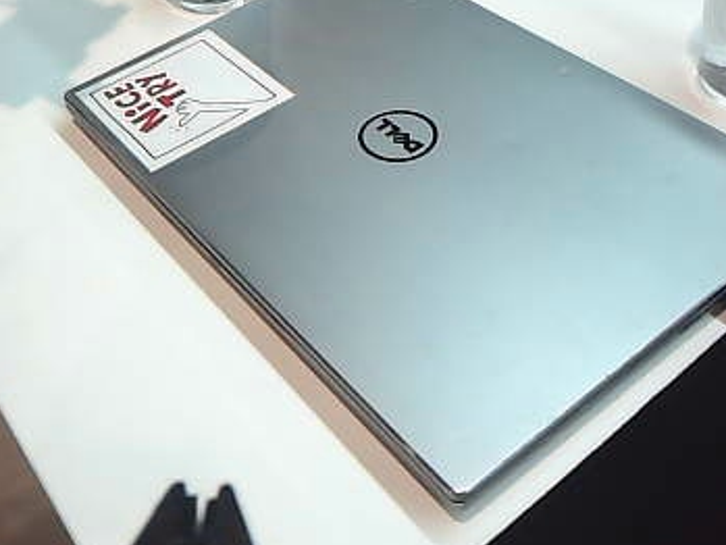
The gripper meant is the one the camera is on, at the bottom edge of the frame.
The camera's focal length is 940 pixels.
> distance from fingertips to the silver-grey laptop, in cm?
35.1 centimeters
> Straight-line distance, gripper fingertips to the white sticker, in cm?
44.3 centimeters
